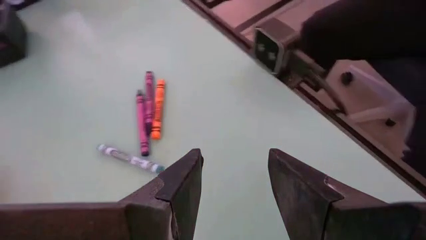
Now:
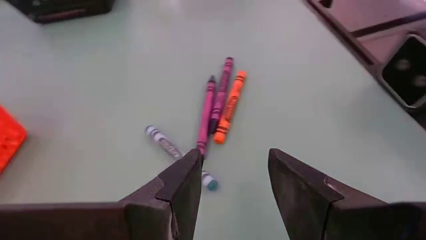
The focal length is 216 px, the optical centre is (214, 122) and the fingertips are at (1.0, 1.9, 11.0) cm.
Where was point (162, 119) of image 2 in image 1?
[108, 135]
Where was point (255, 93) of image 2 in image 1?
[175, 94]
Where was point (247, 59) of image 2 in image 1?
[163, 68]
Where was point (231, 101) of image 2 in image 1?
[157, 105]
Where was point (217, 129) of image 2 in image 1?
[152, 129]
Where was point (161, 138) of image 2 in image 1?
[111, 150]
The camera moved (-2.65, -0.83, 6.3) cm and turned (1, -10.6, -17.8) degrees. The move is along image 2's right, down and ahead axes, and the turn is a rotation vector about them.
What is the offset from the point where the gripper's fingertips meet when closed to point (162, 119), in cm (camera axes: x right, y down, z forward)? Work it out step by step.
Same point in image 1: (108, 135)
Lens distortion: small
With the camera's turn undone = (108, 135) rotated by (-1, 10.6, 17.8) degrees = (154, 113)
Shift in x = 154 - 162 = -8 px, too small to triangulate
Depth ~ 20.4 cm
Right of the camera = (x - centre x) * depth / focal length = (162 - 214) * 20.4 / 216 = -4.9 cm
Down from the camera = (y - centre y) * depth / focal length = (119 - 122) * 20.4 / 216 = -0.3 cm
From the fingertips = (right, down, depth) - fingertips = (-4.9, -0.3, 20.4) - (1.0, 1.9, 11.0) = (-5.9, -2.2, 9.4) cm
Would the fingertips close on that exact spot? no
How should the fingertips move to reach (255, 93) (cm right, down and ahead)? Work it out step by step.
Same point in image 1: (175, 94)
Lens distortion: small
With the camera's turn undone = (175, 94) rotated by (-1, 10.6, 17.8) degrees = (224, 94)
Shift in x = 224 - 255 = -31 px
Pixels from centre = 224 - 214 = 10 px
Depth = (focal length * move right - pixels from centre * move ahead) / shift = (216 * (-2.65) - 10 * 6.3) / (-31) = (-572.4 - 63) / (-31) = -635.4 / (-31) = 20.5 cm
Right of the camera = (x - centre x) * depth / focal length = (255 - 214) * 20.5 / 216 = 3.9 cm
Down from the camera = (y - centre y) * depth / focal length = (93 - 122) * 20.5 / 216 = -2.8 cm
From the fingertips = (right, down, depth) - fingertips = (3.9, -2.8, 20.5) - (1.0, 1.9, 11.0) = (2.9, -4.7, 9.5) cm
Would the fingertips close on that exact spot? no
